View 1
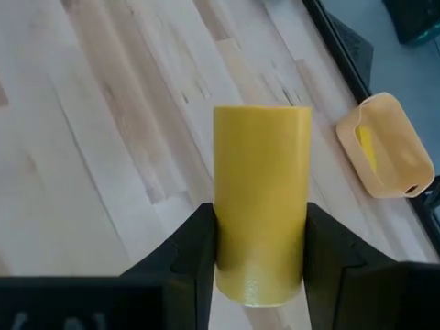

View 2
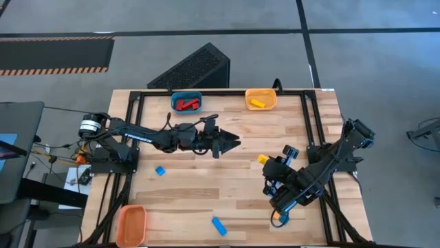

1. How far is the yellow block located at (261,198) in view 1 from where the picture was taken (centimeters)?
8.4
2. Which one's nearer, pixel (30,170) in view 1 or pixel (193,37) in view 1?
pixel (30,170) in view 1
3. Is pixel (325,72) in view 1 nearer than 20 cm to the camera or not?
no
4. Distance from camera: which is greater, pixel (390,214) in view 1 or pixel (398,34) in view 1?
pixel (398,34) in view 1
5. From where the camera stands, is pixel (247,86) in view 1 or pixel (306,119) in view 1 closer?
pixel (306,119) in view 1
